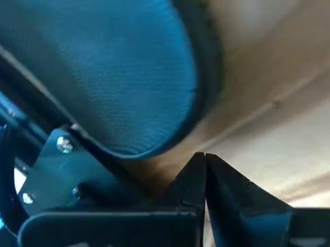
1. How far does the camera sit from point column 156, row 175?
approximately 164 millimeters
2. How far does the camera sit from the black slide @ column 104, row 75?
approximately 113 millimeters
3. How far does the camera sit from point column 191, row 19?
approximately 87 millimeters
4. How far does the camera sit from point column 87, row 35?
approximately 107 millimeters
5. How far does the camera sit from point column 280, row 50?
approximately 86 millimeters
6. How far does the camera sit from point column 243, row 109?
approximately 106 millimeters
